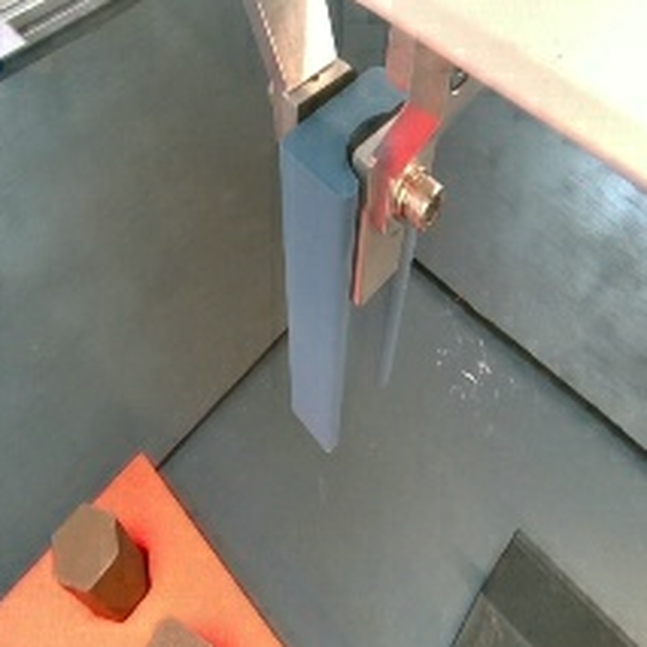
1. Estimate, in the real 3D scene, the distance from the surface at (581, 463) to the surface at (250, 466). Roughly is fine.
roughly 25 centimeters
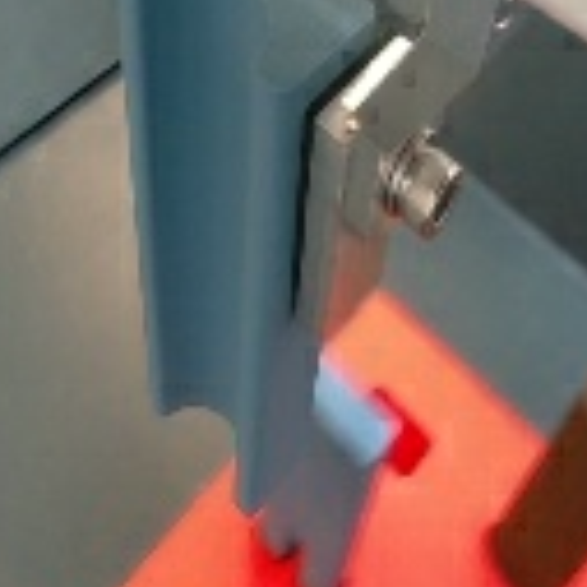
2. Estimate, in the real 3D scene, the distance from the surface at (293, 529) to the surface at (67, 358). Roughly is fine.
roughly 18 centimeters
